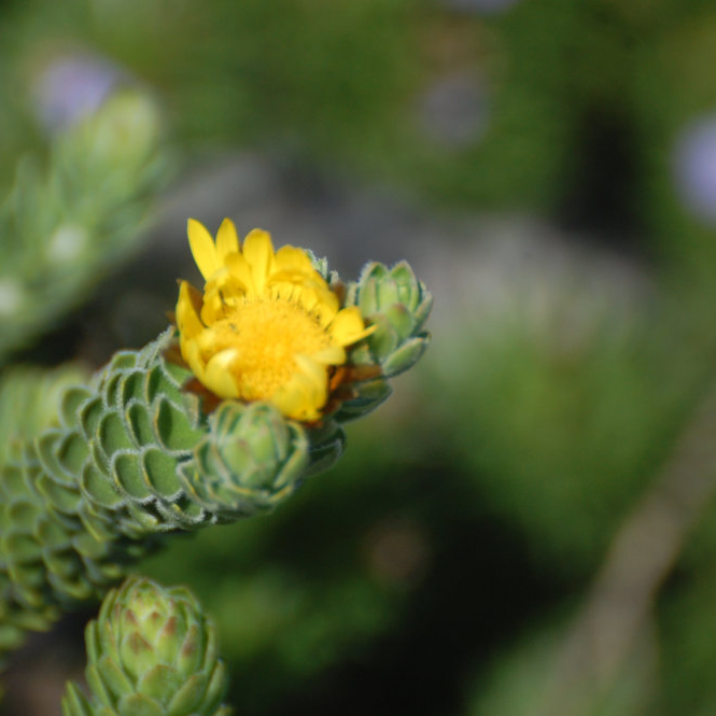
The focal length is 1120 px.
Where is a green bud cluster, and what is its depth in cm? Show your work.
Pixel: (389, 333)
Opposite edges: (365, 413), (403, 262)
Size in pixels = √((403 − 365)² + (413 − 262)²) = 156 px
Actual size ≈ 1.4 cm
Distance = focal length × actual size ÷ size in pixels = 1120 × 1.4 ÷ 156 = 10.1 cm
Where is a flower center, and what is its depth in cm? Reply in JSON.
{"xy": [267, 342], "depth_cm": 10.1}
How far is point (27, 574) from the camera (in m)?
0.118
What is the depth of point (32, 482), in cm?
11.6
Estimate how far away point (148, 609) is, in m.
0.108
